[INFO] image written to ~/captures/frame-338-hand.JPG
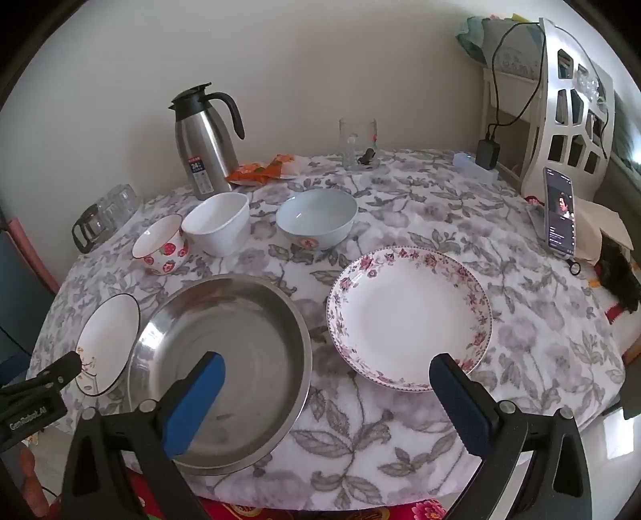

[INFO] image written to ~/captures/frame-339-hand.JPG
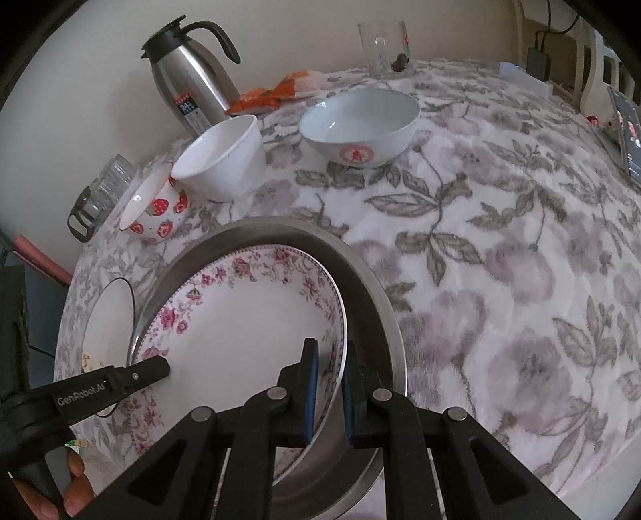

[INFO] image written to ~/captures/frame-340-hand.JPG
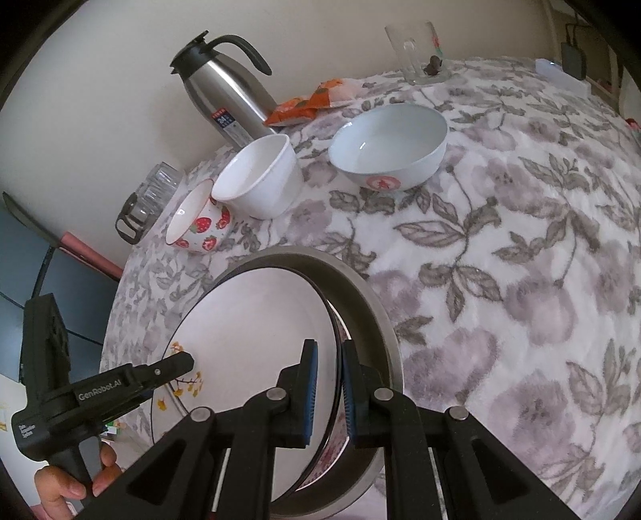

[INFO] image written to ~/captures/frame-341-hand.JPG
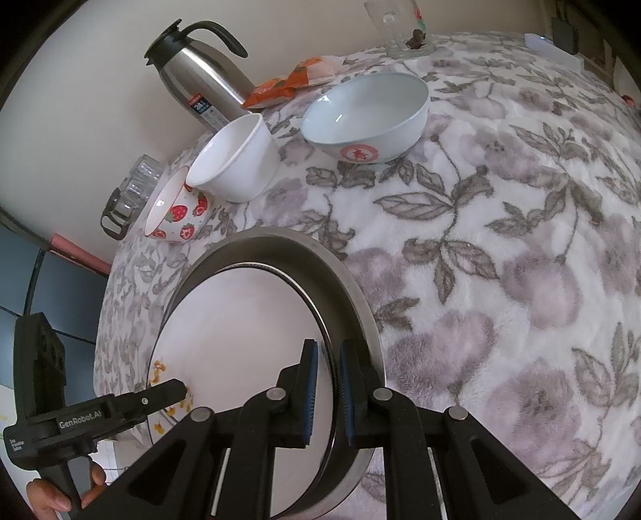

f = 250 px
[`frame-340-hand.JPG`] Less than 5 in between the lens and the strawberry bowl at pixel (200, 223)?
Nope.
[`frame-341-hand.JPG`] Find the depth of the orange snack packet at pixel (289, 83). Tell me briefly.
Approximately 12.0 in.
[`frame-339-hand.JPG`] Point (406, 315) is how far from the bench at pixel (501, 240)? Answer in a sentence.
It's about 3.8 in.
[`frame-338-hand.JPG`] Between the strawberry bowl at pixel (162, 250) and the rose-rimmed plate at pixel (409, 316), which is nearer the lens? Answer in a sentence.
The rose-rimmed plate is closer to the camera.
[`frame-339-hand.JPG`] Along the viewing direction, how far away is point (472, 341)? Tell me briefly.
Somewhere near 5.2 in.
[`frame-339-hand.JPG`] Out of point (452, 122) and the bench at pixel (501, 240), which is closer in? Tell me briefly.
The bench at pixel (501, 240).
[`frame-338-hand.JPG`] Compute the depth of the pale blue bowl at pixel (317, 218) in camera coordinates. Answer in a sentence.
The pale blue bowl at pixel (317, 218) sits about 14.4 in away.
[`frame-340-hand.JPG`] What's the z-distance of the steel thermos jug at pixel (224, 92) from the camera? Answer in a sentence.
I'd say 12.4 in.
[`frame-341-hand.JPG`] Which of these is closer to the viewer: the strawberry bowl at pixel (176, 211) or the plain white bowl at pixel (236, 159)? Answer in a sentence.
The plain white bowl is closest.
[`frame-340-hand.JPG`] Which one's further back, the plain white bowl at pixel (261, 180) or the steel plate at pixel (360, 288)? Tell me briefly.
the plain white bowl
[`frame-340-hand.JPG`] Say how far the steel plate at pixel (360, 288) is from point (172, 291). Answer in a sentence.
I get 13.1 in.
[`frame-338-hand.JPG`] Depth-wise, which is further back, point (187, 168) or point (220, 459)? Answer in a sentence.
Point (187, 168) is the more distant one.
